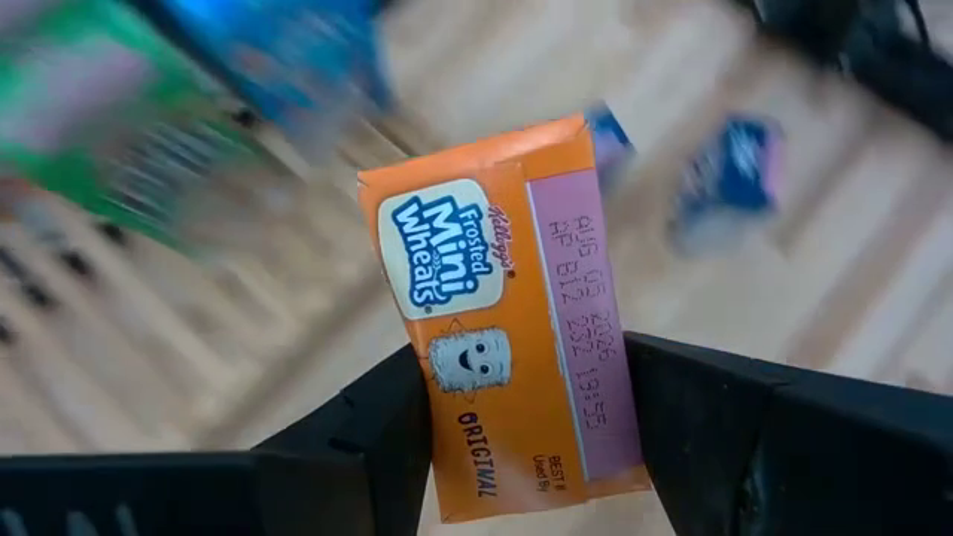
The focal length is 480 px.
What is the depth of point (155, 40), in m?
0.18
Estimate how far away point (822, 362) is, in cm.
44.4
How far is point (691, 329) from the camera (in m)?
0.45
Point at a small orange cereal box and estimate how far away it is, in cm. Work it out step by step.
Location: (484, 210)
Endpoints: (469, 144), (561, 505)
Span in the image = √((561 − 469)² + (505 − 144)²) = 373 px
Real span ≈ 7.0 cm
Depth = focal length × real span ÷ span in the image = 480 × 7.0 ÷ 373 = 9.0 cm
